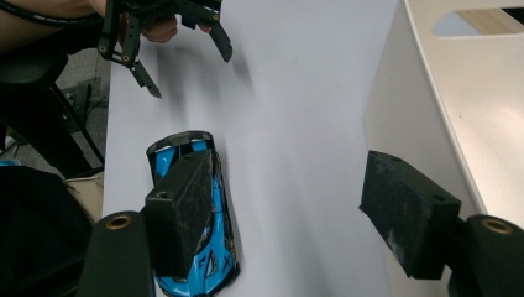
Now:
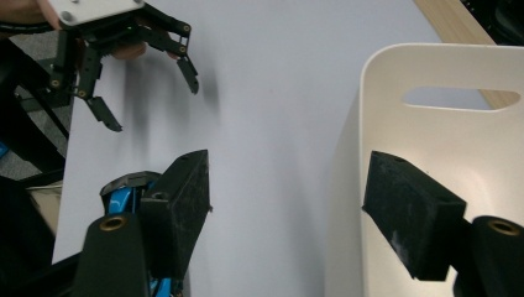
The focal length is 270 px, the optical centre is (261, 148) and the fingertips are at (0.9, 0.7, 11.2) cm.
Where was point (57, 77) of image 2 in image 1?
[104, 43]
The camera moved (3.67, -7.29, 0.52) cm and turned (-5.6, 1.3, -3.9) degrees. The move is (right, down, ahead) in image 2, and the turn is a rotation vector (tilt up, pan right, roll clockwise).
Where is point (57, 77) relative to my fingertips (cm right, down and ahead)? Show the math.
In image 1: (104, 43)
Lens distortion: small
Corrected for the turn = (104, 43) rotated by (5.6, -1.3, 3.9) degrees = (97, -2)
Disparity in y = -2 - 77 = -79 px
Pixels from centre = -2 - 148 = -150 px
Depth = (focal length * move down - pixels from centre * move ahead) / disparity = (270 * (-7.29) - (-150) * 0.52) / (-79) = (-1968.3 - (-78)) / (-79) = -1890.3 / (-79) = 23.9 cm
Right of the camera ~ -18.3 cm
Down from the camera ~ -6.4 cm
Offset = (right, down, depth) - fingertips = (-18.3, -6.4, 23.9) - (0.9, 0.7, 11.2) = (-19.2, -7.1, 12.7) cm
Between the fingers? no
